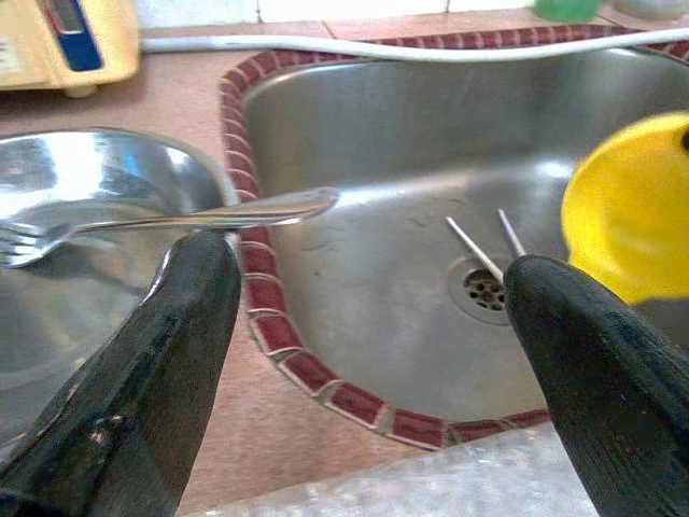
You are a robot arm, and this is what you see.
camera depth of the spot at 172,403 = 7 centimetres
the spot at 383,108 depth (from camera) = 39 centimetres
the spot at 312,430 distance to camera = 13 centimetres
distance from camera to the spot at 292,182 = 38 centimetres
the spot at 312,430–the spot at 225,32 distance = 35 centimetres
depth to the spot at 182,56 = 33 centimetres
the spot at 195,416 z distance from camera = 8 centimetres
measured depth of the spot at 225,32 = 37 centimetres
